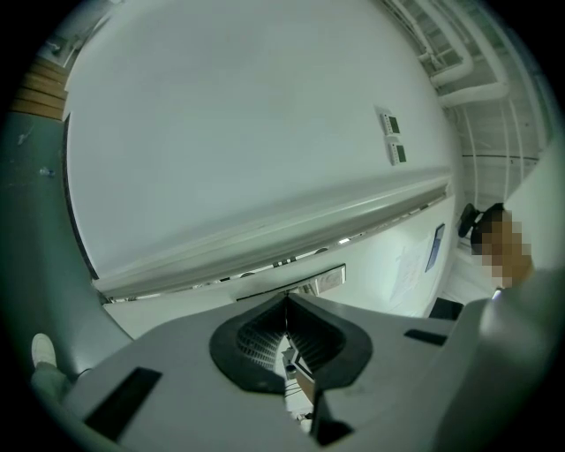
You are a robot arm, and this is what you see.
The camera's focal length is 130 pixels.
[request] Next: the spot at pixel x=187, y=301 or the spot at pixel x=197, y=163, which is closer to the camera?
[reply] the spot at pixel x=197, y=163
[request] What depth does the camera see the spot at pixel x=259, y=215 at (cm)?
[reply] around 34.4 cm
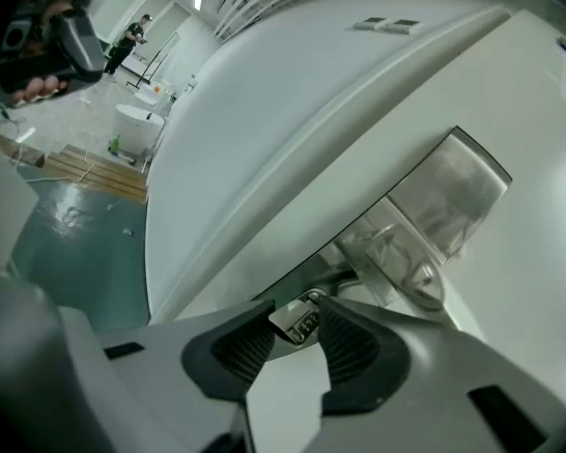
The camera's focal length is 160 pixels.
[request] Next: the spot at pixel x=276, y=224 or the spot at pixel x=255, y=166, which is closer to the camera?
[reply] the spot at pixel x=276, y=224
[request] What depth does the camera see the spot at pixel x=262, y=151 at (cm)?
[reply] around 27.6 cm
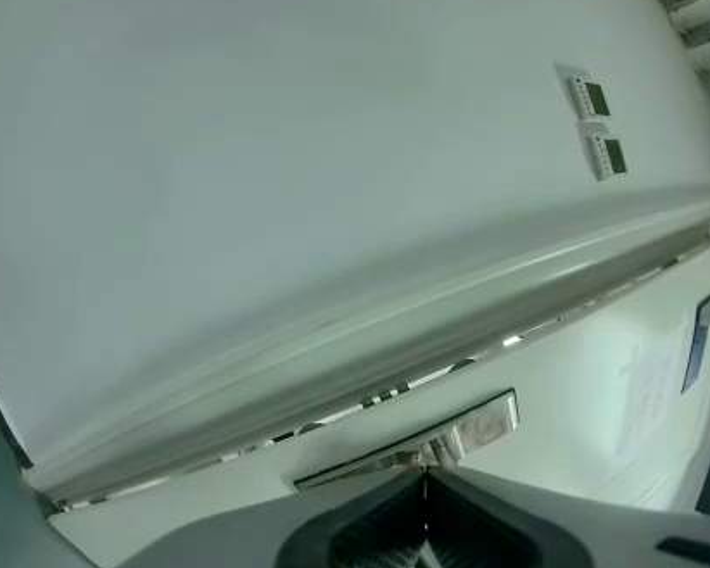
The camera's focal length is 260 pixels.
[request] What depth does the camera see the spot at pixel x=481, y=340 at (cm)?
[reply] around 30.9 cm
